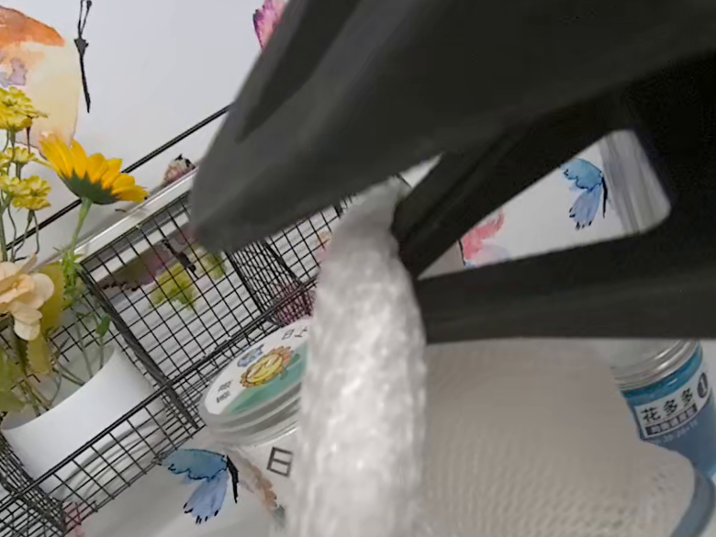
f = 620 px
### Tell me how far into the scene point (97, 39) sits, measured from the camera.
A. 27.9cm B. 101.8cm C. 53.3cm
C.

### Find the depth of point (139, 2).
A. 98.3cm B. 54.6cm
B.

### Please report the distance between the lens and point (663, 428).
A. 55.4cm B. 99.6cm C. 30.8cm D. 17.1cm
C.

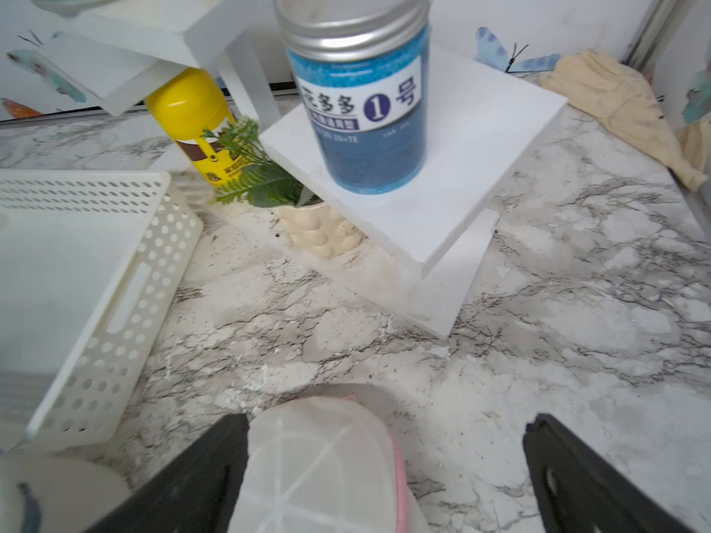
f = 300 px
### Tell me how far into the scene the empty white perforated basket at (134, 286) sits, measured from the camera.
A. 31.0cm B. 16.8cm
A.

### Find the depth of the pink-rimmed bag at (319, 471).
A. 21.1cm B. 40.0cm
A.

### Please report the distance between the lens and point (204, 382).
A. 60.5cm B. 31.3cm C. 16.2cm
B.

